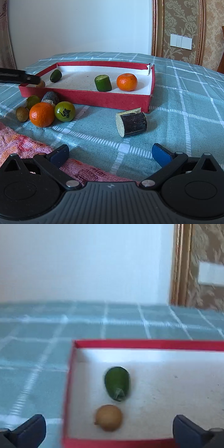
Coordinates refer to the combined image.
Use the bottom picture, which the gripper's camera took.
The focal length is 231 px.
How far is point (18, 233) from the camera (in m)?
0.668
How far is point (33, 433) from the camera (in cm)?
11.7
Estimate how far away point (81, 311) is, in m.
0.559
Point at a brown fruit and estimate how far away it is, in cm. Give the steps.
Position in the image: (108, 417)
Endpoints: (94, 417), (122, 418)
Apparent size = sqrt((122 - 94)**2 + (418 - 417)**2) = 28 px
Actual size ~ 2.6 cm
Distance = focal length * actual size / apparent size = 231 * 2.6 / 28 = 21.4 cm
